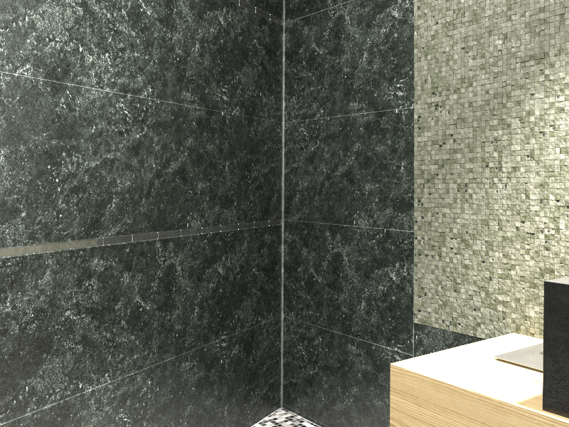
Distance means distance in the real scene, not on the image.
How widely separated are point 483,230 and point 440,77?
672mm

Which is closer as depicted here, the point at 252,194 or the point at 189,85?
the point at 189,85

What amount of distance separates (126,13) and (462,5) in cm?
133

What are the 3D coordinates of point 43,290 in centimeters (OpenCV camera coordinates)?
(-80, 26, 219)

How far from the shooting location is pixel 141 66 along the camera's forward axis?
2.55m

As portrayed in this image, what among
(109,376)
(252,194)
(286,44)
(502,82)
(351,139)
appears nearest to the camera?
(502,82)

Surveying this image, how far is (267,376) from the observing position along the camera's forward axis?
347 cm

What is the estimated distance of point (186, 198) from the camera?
282 centimetres

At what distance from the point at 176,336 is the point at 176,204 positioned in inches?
22.7

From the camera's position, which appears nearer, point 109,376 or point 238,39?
point 109,376

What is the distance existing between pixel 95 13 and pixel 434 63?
4.41 feet

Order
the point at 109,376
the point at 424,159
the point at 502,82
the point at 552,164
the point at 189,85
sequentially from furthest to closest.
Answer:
the point at 189,85, the point at 424,159, the point at 109,376, the point at 502,82, the point at 552,164

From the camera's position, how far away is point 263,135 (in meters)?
3.36

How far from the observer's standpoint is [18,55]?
2.07 meters

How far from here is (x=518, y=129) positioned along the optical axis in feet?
7.33

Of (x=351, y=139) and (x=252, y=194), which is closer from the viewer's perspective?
(x=351, y=139)

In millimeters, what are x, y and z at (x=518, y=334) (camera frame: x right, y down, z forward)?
(868, 453, 2249)

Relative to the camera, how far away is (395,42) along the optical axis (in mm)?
2766

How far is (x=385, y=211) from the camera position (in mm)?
2854

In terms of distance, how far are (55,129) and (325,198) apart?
1.44 metres

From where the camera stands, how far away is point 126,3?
246 centimetres

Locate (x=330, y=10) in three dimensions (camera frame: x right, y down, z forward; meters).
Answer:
(0.24, -1.04, 3.16)

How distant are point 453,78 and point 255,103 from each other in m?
1.16
